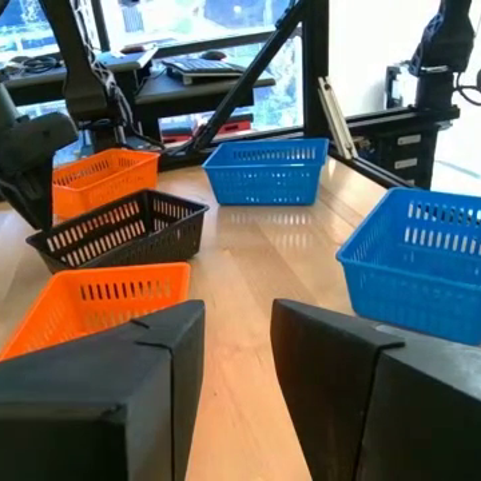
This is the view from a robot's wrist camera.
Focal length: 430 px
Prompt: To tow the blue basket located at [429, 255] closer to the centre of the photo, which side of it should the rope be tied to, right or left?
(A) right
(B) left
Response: B

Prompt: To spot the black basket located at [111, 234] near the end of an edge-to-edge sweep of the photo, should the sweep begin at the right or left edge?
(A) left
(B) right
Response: B

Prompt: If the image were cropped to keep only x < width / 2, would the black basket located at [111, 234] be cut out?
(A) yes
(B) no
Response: B

